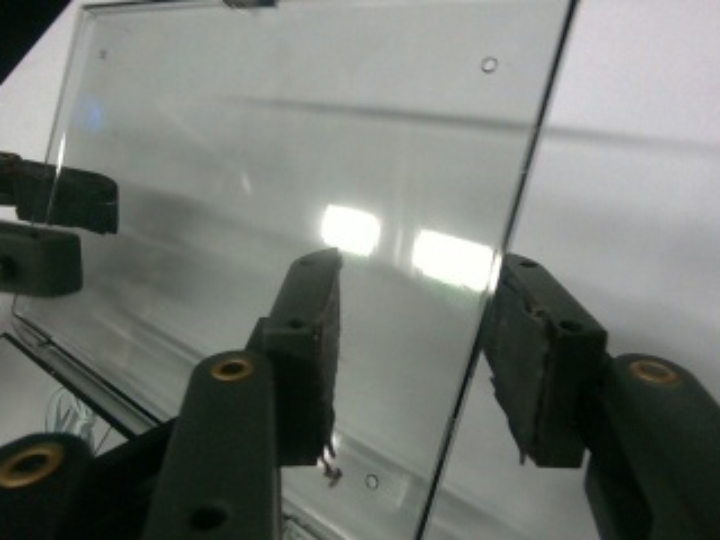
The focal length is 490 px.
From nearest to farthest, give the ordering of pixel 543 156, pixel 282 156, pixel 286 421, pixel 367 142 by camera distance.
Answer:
pixel 286 421, pixel 543 156, pixel 367 142, pixel 282 156

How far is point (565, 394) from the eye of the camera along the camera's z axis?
0.238 feet

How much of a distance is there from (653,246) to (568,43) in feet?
0.33

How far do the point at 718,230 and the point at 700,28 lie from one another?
0.288 ft

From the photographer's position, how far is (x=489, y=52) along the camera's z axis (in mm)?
217

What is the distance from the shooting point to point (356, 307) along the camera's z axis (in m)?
0.18

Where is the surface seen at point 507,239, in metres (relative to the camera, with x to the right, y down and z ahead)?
(0.051, -0.011, 0.169)

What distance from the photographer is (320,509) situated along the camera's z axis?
0.521ft

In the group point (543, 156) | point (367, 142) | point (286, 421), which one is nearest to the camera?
point (286, 421)

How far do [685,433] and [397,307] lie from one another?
117 millimetres

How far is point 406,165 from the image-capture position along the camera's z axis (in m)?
0.20

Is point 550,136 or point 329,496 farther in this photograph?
point 550,136

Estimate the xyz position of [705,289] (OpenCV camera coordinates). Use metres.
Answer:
(0.099, 0.005, 0.138)

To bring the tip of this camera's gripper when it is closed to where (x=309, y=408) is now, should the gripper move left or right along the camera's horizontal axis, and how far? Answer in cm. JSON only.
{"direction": "left", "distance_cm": 1.7}

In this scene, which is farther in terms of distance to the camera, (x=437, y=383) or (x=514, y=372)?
(x=437, y=383)

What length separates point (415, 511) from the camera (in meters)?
0.14

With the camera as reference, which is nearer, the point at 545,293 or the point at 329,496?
the point at 545,293

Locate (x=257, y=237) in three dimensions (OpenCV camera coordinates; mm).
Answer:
(-46, -15, 220)

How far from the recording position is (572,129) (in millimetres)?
181

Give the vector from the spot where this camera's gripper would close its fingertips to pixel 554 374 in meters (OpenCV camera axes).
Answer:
(0.019, 0.009, -0.041)

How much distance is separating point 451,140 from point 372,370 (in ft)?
0.33

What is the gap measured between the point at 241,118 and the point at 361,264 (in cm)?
13.5

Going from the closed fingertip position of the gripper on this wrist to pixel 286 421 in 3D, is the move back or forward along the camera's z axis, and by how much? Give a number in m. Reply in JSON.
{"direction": "back", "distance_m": 0.041}

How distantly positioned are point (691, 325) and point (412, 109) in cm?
14.0

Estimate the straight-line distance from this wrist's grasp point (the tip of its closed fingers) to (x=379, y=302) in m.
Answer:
0.06

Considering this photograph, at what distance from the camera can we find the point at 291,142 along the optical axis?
24.1 cm

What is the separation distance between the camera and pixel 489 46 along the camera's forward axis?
0.720 ft
